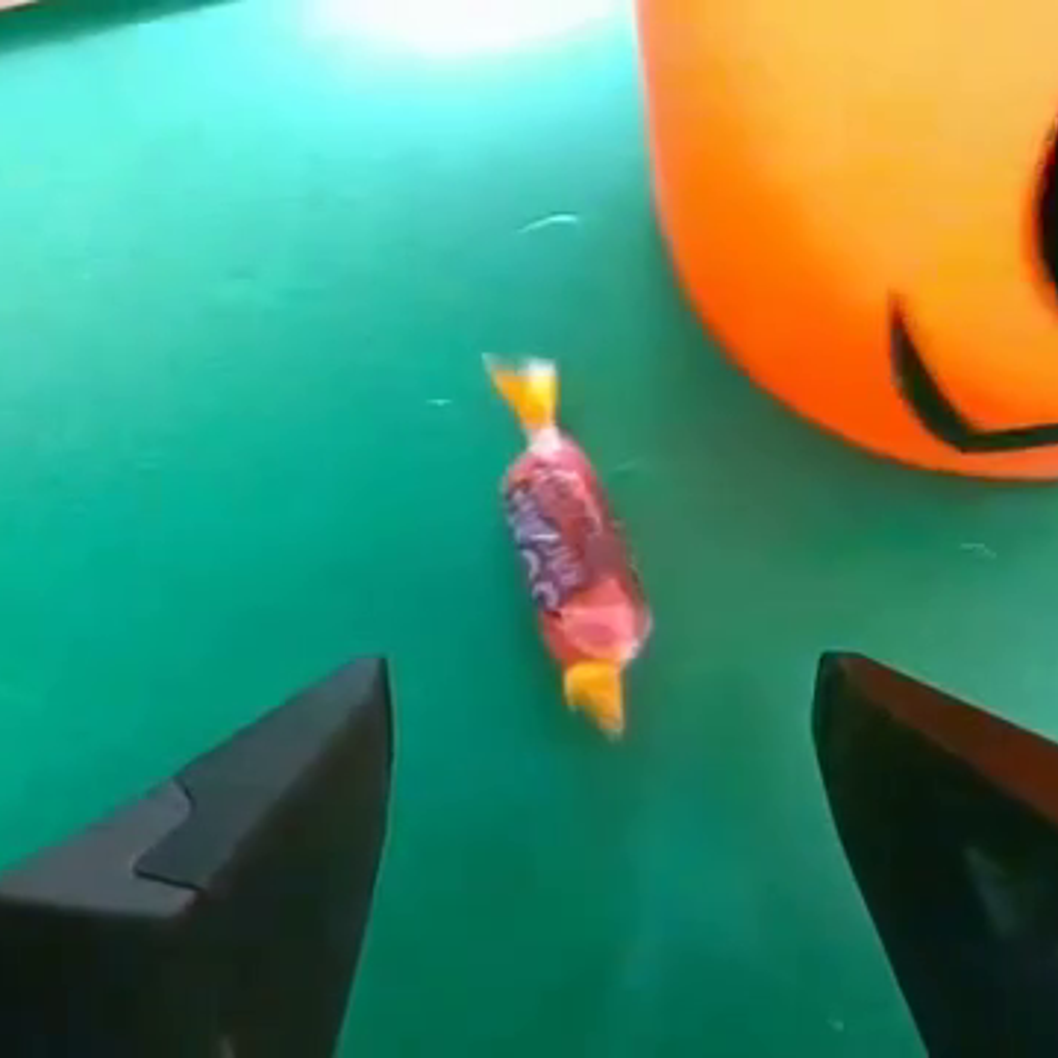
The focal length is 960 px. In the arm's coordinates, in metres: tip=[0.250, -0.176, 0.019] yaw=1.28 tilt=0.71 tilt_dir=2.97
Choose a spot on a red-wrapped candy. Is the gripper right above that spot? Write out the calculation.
Red-wrapped candy: at (568, 553)
Spot straight below the gripper: (626, 729)
Offset right in the picture ≈ -0.008 m
Offset up in the picture ≈ 0.024 m
Picture right, in the arm's axes = (cos(yaw), sin(yaw)) = (cos(1.28), sin(1.28)) = (0.287, 0.958)
Picture up, in the arm's axes = (-sin(yaw), cos(yaw)) = (-0.958, 0.287)
Move = offset right * picture right + offset up * picture up = -0.008 * (0.287, 0.958) + 0.024 * (-0.958, 0.287) = (-0.025, -0.001) m
New position = tip + move = (0.250, -0.176) + (-0.025, -0.001) = (0.225, -0.177) m
Length of the move = sqrt((-0.025)^2 + (-0.001)^2) = 0.025 m
Lined up (within 0.02 m)? 0.025 >= 0.02, so no
